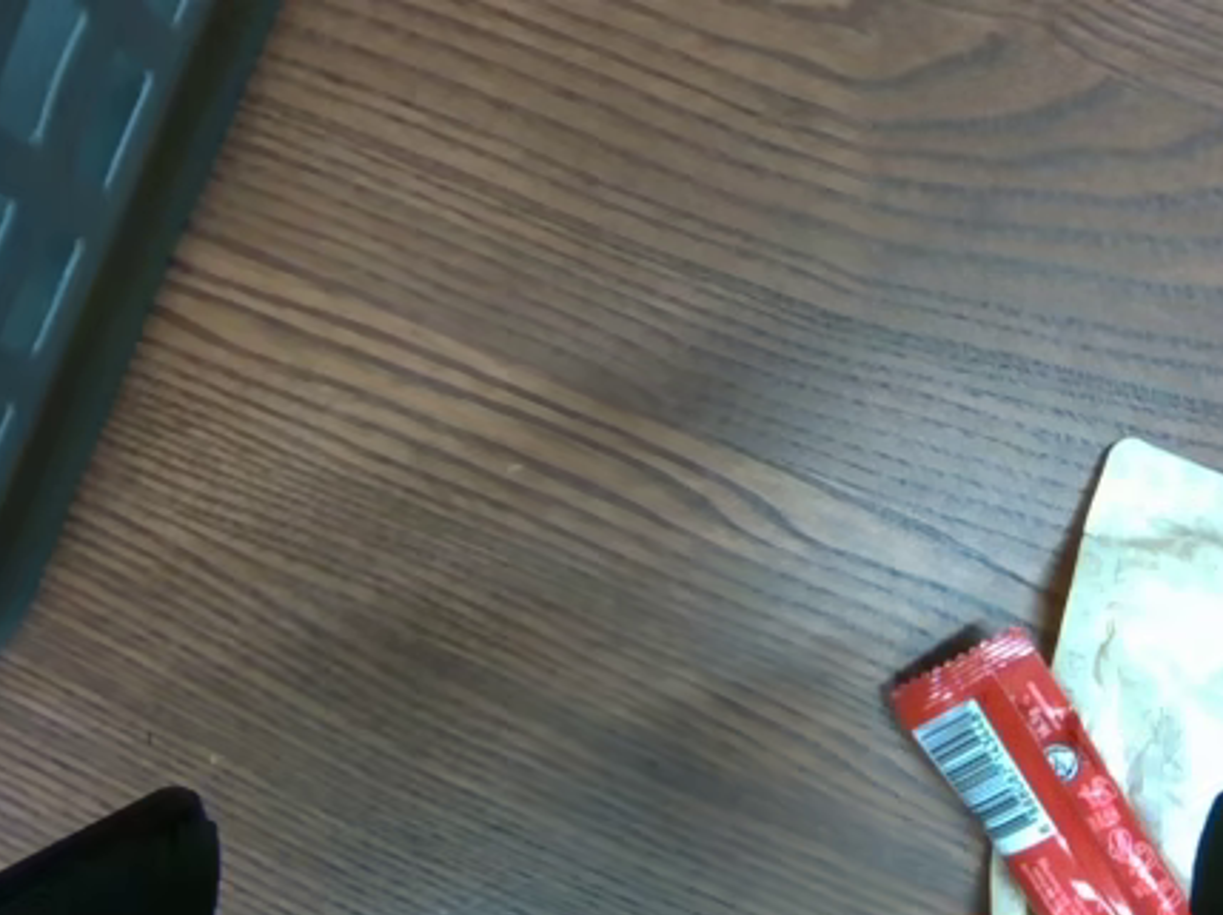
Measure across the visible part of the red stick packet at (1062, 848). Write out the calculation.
Physical size ≈ 2.9 cm
Opposite edges: (1015, 878), (1128, 807)
Apparent size = √((1128 − 1015)² + (878 − 807)²) = 133 px
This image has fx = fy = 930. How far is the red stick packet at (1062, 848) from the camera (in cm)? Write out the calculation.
Depth = focal length × physical size ÷ apparent size = 930 × 2.9 ÷ 133 = 20.3 cm
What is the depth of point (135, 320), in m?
0.225
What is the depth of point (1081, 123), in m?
0.227
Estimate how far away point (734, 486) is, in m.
0.224
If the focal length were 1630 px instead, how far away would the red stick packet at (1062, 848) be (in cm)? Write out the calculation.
Depth = focal length × physical size ÷ apparent size = 1630 × 2.9 ÷ 133 = 35.5 cm
